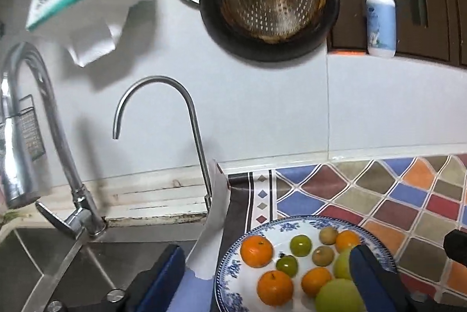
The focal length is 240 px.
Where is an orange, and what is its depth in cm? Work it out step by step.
Location: (274, 286)
Opposite edges: (256, 288), (293, 288)
Size in the image = 293 - 256 = 37 px
Real size ~ 3.8 cm
Distance = focal length * real size / size in the image = 240 * 3.8 / 37 = 24.6 cm
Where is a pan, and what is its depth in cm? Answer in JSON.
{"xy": [277, 18], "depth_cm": 30.2}
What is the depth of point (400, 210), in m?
0.366
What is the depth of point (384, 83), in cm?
39.6
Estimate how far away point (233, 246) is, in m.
0.321
